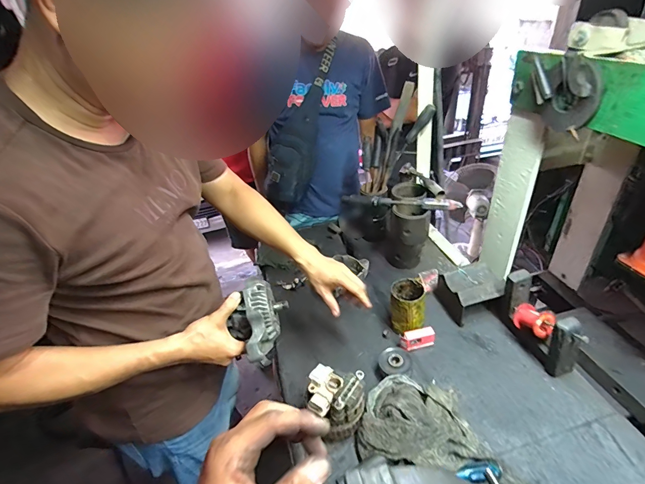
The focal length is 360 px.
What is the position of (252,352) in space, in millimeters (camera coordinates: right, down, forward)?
(-115, 179, 576)

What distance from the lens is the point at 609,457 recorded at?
0.586 metres

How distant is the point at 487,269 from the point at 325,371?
474 mm

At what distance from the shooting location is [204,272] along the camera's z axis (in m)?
0.671

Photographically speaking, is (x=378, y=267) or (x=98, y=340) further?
(x=378, y=267)

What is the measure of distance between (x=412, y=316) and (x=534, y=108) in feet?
1.815

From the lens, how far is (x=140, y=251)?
1.730ft

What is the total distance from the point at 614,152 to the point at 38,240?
1.281 meters

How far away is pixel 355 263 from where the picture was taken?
100.5 cm

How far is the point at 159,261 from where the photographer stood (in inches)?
22.59

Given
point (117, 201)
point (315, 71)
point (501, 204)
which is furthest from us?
point (315, 71)

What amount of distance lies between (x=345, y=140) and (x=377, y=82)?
0.244 meters

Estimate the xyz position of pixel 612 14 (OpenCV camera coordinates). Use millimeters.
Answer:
(620, -486, 775)

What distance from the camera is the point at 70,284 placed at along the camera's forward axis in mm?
477

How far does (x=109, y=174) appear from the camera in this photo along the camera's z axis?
48.7 centimetres

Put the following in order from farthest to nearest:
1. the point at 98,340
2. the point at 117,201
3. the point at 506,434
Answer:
the point at 506,434, the point at 98,340, the point at 117,201

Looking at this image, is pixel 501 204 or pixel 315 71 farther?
pixel 315 71

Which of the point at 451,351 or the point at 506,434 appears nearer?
the point at 506,434

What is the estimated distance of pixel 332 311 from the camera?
0.727 meters

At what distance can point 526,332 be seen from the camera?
0.758 m

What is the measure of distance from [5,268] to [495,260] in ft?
3.713

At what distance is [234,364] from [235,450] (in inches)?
30.26

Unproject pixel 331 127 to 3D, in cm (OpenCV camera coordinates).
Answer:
(3.2, -39.2, 123.2)
